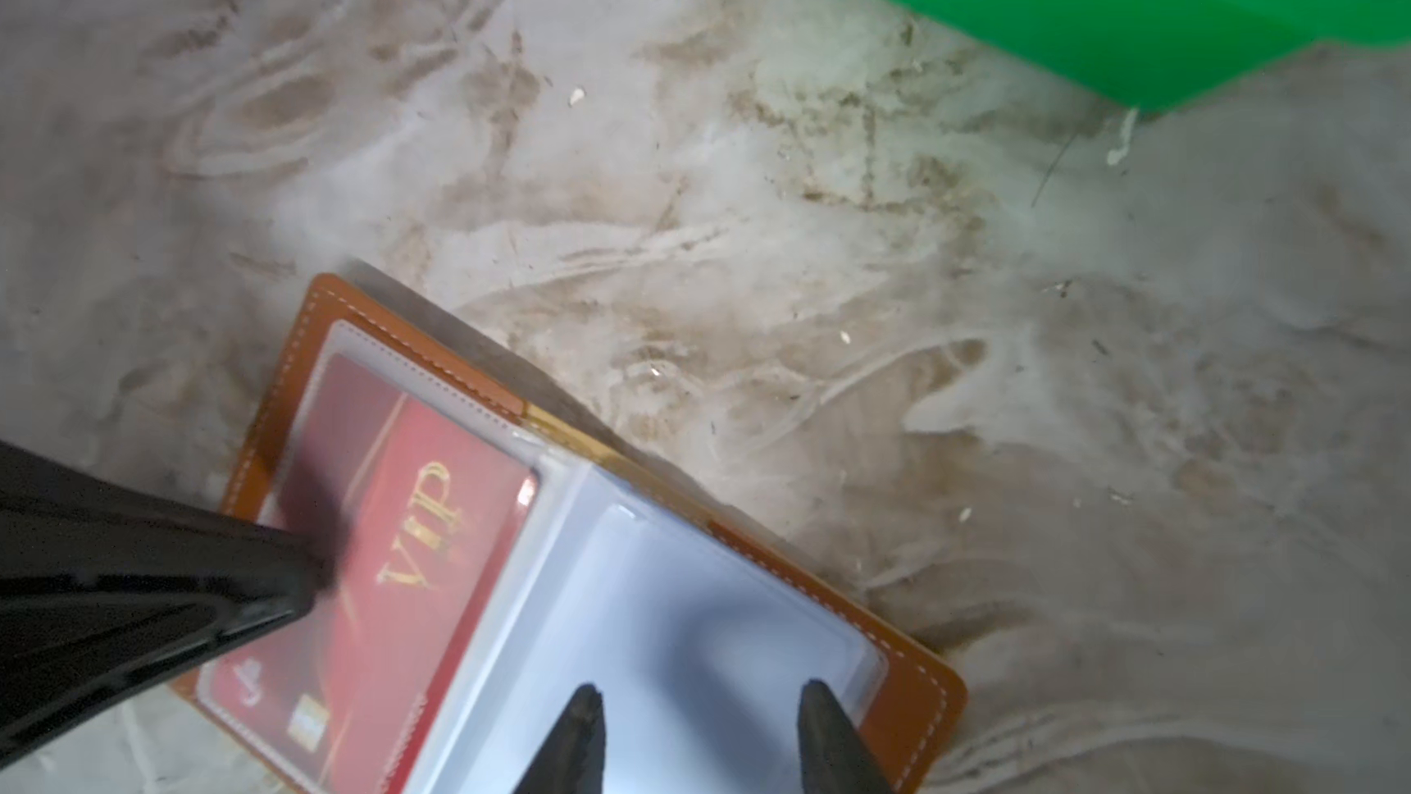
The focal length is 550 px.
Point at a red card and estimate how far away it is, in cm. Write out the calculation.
Location: (399, 490)
Endpoints: (283, 759), (438, 412)
Apparent span = √((438 − 283)² + (759 − 412)²) = 380 px
Physical span ≈ 8.3 cm
Depth = focal length × physical span / apparent span = 550 × 8.3 / 380 = 12.0 cm
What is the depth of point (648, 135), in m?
0.119
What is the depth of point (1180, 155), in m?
0.103
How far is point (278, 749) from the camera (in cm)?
12.5
